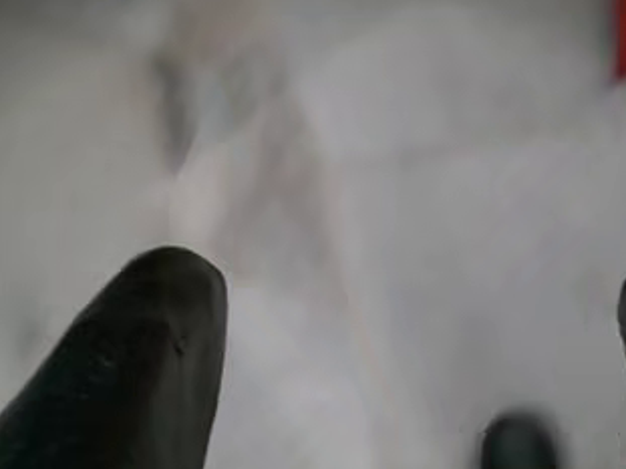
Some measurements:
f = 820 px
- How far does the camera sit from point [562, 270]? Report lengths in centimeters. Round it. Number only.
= 63
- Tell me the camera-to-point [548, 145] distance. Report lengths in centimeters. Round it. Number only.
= 64
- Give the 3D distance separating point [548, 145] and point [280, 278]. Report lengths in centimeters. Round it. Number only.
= 24
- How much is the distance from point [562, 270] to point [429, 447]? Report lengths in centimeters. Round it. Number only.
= 17
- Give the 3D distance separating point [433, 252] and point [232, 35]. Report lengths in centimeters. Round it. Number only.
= 27
